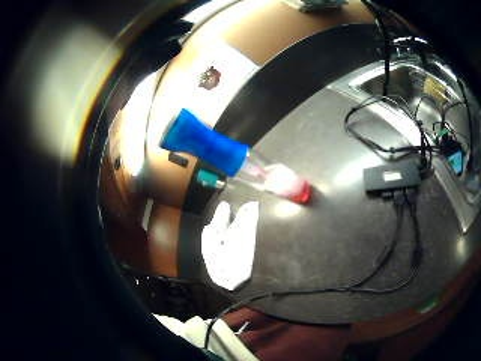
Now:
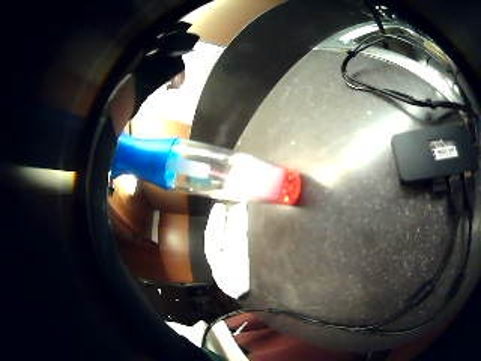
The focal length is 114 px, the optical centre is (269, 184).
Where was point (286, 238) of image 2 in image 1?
[294, 226]
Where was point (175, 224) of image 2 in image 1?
[166, 216]
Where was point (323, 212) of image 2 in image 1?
[322, 209]
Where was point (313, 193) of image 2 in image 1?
[317, 196]
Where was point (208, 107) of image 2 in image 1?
[231, 115]
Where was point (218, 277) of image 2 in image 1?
[213, 270]
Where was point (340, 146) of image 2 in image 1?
[336, 170]
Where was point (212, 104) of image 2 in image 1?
[236, 114]
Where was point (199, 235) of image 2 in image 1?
[188, 231]
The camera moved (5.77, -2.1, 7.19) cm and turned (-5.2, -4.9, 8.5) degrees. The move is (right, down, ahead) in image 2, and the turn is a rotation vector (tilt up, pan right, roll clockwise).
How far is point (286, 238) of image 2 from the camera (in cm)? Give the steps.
Match in image 1: (294, 226)
Lens distortion: small
With the camera's turn undone = (294, 226) rotated by (5.2, 4.9, -8.5) degrees = (309, 211)
Disparity in y = 211 - 238 = -27 px
Pixels from centre = 211 - 184 = 27 px
Depth = (focal length × move down - pixels from centre × move ahead) / disparity = (114 × (-2.1) - 27 × 7.19) / (-27) = (-239.4 - 194.13) / (-27) = -433.53 / (-27) = 16.1 cm
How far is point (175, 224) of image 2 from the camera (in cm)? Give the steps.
Match in image 1: (166, 216)
Lens distortion: too large to triangulate
Depth ≈ 85.5 cm
